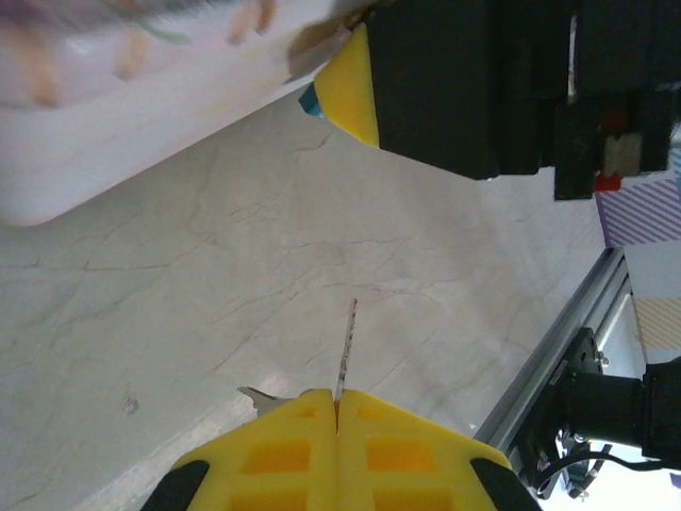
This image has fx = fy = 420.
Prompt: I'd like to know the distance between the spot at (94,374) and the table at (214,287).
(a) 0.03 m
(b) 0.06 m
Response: (b)

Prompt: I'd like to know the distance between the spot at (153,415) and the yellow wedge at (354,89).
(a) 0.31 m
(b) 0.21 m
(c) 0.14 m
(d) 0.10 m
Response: (c)

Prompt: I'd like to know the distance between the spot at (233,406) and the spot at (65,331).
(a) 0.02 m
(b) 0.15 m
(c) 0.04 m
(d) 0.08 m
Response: (d)

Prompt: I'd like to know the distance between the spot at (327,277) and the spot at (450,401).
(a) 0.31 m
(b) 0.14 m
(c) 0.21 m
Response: (b)

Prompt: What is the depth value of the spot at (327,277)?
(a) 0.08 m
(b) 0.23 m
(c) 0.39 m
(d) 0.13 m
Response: (b)

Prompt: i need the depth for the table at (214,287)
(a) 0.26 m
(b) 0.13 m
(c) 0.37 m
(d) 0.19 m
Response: (d)

